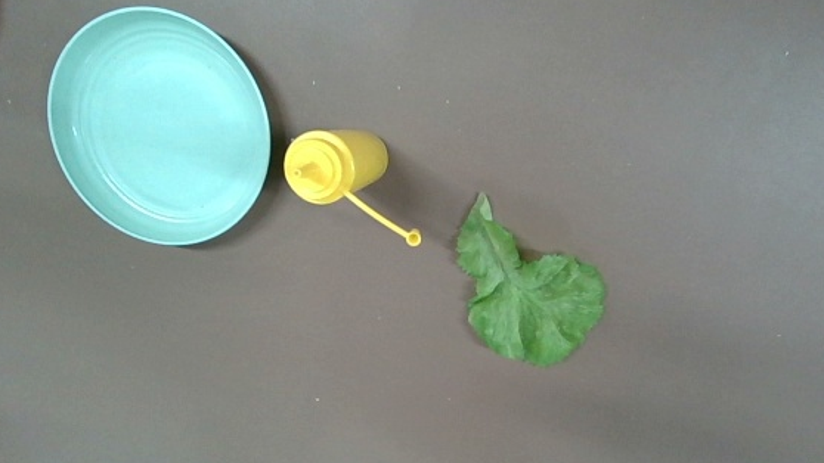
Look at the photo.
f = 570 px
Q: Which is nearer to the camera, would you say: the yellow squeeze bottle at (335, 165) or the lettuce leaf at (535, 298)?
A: the yellow squeeze bottle
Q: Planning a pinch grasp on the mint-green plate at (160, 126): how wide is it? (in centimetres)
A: 19.8 centimeters
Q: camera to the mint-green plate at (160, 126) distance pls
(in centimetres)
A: 50.9 centimeters
